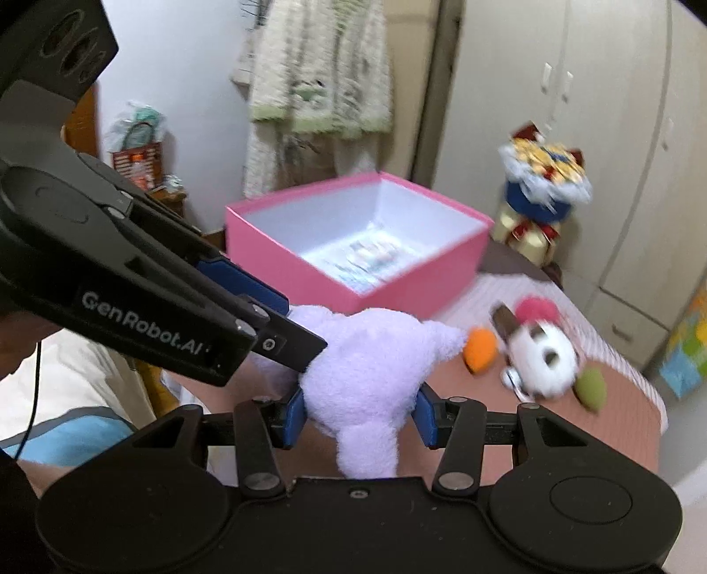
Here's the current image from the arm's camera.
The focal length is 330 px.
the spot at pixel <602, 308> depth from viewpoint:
36.7 inches
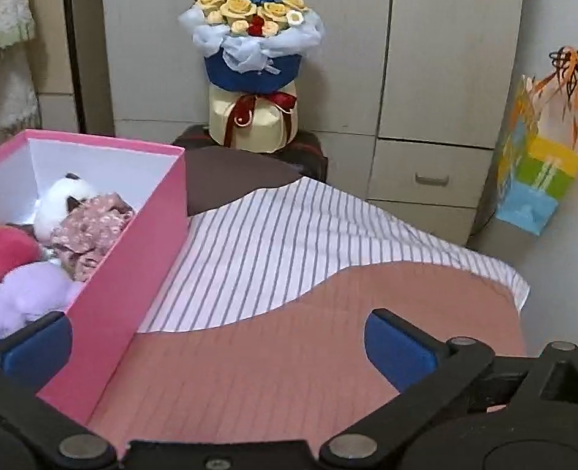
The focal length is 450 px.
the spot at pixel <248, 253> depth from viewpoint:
19.0 inches
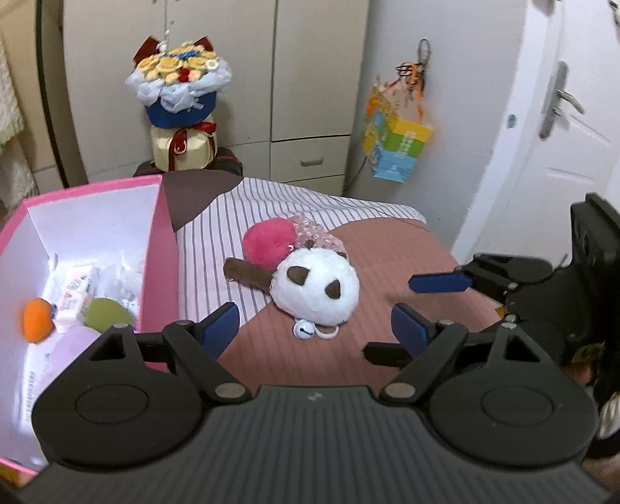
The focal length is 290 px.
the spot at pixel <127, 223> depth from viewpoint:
11.3 inches
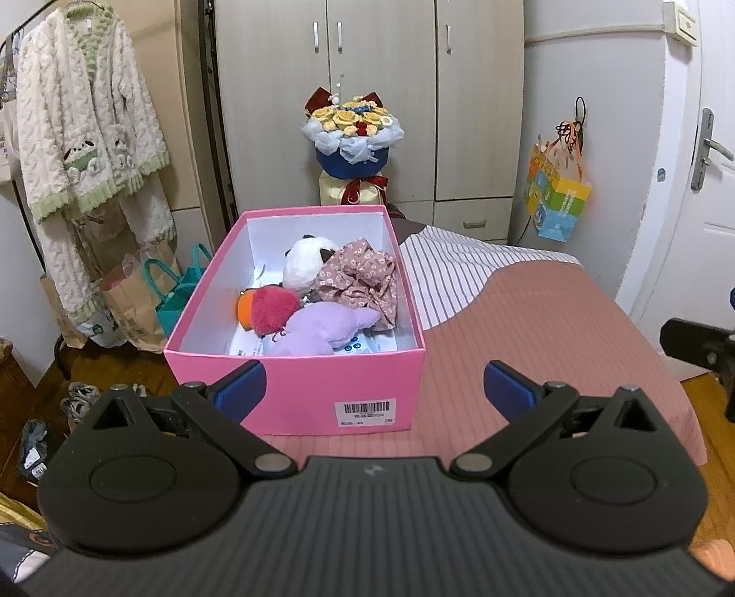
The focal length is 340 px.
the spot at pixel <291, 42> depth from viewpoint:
33.3 inches
